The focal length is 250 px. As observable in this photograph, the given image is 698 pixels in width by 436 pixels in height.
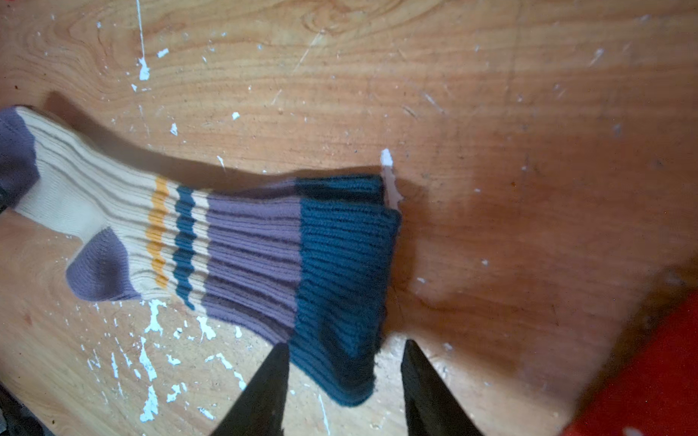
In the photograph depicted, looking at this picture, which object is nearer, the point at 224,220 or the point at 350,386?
the point at 350,386

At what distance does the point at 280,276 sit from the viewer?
12.6cm

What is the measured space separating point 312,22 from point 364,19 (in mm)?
25

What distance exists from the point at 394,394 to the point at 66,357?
12.87 inches

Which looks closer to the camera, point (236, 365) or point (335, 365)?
point (335, 365)

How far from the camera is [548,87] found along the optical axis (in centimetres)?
8.4

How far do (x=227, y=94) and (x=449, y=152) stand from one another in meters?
0.118

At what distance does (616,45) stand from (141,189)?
0.229 m

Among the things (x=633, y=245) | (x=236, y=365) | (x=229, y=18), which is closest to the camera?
(x=633, y=245)

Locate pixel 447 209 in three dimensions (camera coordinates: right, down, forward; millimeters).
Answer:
(38, -3, 100)

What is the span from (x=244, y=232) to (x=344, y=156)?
0.064 m

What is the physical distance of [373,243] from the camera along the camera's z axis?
104 mm

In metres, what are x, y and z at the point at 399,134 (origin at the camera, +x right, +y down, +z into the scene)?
(0.021, -0.032, 0.103)

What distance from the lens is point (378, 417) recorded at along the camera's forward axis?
122mm

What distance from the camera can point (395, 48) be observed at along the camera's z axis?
0.100 meters

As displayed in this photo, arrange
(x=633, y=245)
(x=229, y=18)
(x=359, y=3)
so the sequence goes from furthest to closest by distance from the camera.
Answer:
(x=229, y=18) → (x=359, y=3) → (x=633, y=245)

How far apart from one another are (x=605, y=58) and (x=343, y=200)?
9.6 centimetres

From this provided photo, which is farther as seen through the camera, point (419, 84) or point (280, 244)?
point (280, 244)

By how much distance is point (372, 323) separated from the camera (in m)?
0.106

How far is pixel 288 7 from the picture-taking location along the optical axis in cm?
11.6

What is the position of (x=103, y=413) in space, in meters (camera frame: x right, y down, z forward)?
(-0.219, 0.163, 0.229)

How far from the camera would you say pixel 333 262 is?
0.111 metres

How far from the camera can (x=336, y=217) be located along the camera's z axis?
10.8 centimetres
